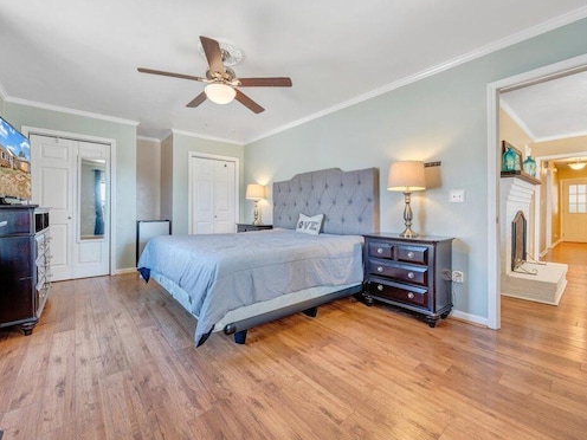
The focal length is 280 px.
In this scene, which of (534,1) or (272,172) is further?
(272,172)

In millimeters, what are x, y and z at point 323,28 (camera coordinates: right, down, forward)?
(228, -1486, 2160)

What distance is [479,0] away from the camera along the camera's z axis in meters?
1.91

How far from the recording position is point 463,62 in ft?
8.62

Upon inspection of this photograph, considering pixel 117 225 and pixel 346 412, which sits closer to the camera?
pixel 346 412

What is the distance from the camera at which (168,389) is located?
163cm

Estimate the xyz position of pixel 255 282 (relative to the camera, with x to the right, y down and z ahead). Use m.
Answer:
(-0.29, 0.46, 2.12)

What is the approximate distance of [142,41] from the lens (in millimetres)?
2258

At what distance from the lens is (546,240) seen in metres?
6.46

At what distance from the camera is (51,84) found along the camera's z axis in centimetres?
305

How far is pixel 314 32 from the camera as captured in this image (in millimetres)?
2202

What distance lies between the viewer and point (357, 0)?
1.88m

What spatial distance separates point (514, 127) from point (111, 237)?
626 cm

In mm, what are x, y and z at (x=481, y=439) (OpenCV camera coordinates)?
(845, 992, 1353)

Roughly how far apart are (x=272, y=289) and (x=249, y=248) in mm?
377

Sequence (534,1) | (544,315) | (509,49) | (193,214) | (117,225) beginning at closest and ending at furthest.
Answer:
(534,1) < (509,49) < (544,315) < (117,225) < (193,214)

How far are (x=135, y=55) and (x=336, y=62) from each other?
6.07 ft

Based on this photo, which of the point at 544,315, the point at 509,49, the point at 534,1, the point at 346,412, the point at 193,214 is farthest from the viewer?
the point at 193,214

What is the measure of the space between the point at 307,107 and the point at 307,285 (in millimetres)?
2526

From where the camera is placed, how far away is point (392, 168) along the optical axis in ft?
9.17

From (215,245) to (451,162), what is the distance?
93.3 inches

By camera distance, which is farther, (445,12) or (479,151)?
(479,151)

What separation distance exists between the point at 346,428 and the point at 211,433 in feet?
2.09
